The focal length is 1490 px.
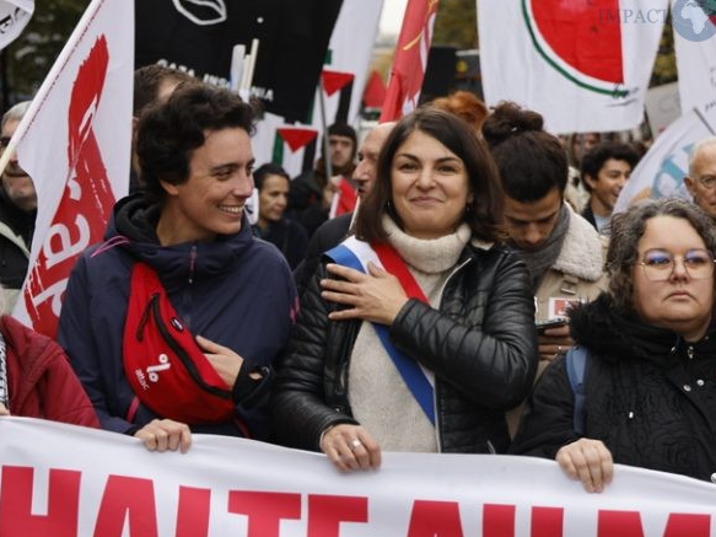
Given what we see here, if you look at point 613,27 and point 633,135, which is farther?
point 633,135

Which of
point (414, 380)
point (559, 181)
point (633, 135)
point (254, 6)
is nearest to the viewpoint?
point (414, 380)

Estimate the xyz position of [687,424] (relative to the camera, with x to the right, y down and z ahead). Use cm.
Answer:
(81, 39, 367)

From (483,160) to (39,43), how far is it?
1707cm

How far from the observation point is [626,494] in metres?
3.63

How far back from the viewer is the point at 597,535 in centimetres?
365

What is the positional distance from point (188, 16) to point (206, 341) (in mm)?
2935

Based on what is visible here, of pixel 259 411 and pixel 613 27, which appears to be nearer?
pixel 259 411

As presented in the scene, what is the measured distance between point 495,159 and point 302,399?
4.27 ft

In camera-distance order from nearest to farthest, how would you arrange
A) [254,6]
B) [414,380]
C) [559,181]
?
[414,380] < [559,181] < [254,6]

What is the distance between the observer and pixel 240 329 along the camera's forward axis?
4.03m

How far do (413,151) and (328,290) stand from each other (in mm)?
441

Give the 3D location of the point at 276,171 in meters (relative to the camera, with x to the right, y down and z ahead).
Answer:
(-0.56, -0.66, 10.19)

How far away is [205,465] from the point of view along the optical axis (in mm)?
3825

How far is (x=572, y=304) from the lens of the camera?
4184 millimetres

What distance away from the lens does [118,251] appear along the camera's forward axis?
406 cm

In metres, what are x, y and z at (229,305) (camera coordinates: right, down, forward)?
(-0.35, 0.10, 4.06)

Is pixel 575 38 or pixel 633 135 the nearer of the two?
pixel 575 38

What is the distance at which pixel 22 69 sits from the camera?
20.9 meters

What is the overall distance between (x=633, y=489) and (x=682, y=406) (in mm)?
247

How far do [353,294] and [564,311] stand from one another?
964 millimetres

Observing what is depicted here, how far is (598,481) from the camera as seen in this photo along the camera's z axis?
3.62 m

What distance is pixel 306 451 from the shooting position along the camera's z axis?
3796 millimetres
